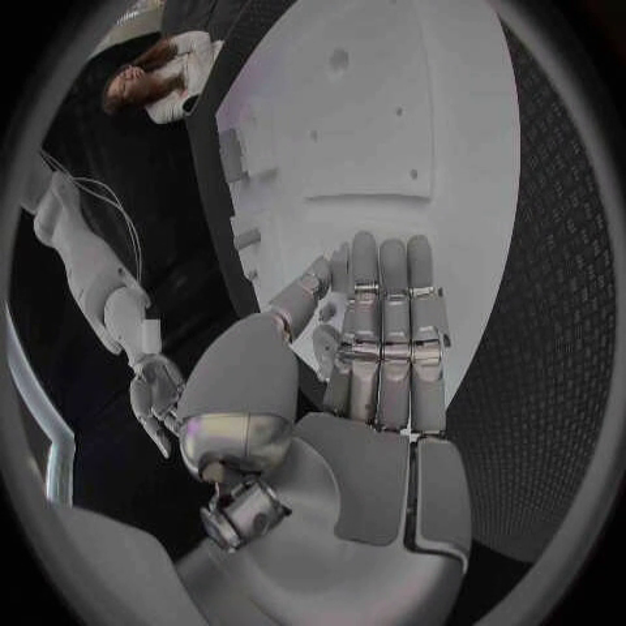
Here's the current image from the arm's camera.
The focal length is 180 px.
Farther one, the spot at pixel column 352, row 145 or the spot at pixel column 317, row 162?
That's the spot at pixel column 317, row 162.
Which is farther from the spot the photo was taken from, the spot at pixel column 464, row 295 or the spot at pixel column 264, row 271?
The spot at pixel column 264, row 271 is deeper.
camera-to-spot at pixel column 311, row 213 minus camera-to-spot at pixel column 403, row 210?
I'd say 0.060m.
How far into the scene is the spot at pixel column 399, row 219, counting from the camera?
Maybe 0.103m.
